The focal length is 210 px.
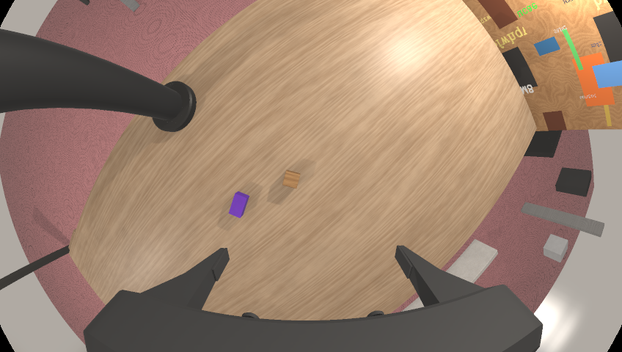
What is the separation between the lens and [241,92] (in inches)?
12.77

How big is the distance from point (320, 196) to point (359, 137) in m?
0.12

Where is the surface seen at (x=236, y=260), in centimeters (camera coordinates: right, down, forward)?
(-13.5, 15.3, 35.2)

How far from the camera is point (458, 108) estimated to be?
1.155 ft

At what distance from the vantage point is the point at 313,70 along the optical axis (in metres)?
0.33

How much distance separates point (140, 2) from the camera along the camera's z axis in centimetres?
92.8

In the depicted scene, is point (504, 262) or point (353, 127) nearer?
point (353, 127)

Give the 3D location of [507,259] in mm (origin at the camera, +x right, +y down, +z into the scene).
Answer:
(1938, 822, 1373)

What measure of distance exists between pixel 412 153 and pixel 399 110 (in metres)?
0.08

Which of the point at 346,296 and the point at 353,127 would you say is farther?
the point at 346,296

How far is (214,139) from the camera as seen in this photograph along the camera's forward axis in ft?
1.08

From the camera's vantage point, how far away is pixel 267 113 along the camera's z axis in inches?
13.03

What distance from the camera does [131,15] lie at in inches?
36.82

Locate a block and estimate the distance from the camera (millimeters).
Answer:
(291, 179), 322 millimeters

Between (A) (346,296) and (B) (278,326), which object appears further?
(A) (346,296)

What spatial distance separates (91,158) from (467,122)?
7.027 feet

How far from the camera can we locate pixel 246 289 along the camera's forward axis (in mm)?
359

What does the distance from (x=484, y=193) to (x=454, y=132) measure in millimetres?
169
